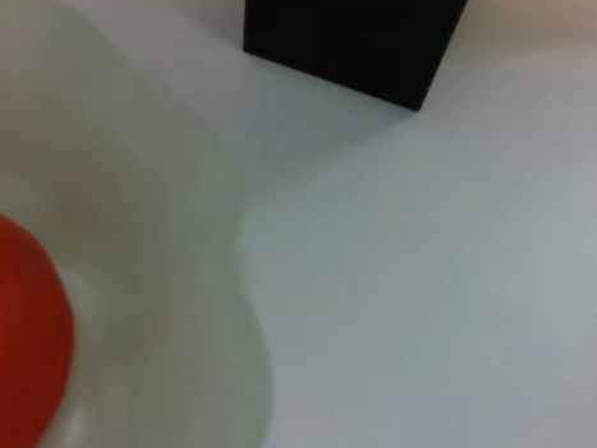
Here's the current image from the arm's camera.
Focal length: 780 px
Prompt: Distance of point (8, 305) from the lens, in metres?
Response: 0.202 metres

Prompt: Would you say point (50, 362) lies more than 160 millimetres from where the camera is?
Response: Yes

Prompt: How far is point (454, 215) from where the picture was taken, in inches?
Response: 11.0 inches

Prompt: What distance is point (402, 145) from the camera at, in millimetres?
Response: 290 millimetres

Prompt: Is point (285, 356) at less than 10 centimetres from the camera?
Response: No

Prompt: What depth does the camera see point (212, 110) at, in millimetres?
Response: 289 millimetres

